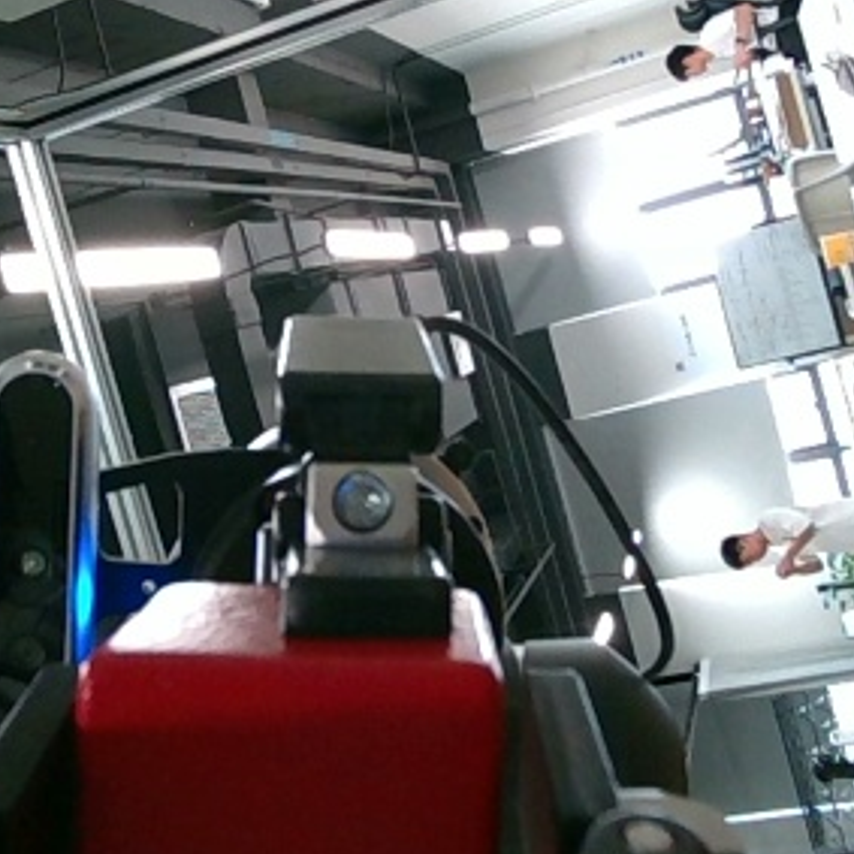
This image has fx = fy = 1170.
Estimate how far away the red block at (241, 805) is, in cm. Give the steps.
Actual size ≈ 4.9 cm
Endpoints: (83, 800), (497, 815)
Size in the image = √((497 − 83)² + (815 − 800)²) = 414 px
Distance from the camera = focal length × actual size ÷ size in the image = 1170 × 4.9 ÷ 414 = 13.8 cm
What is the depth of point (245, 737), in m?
0.137
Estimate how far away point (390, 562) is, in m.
0.150
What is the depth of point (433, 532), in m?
0.175
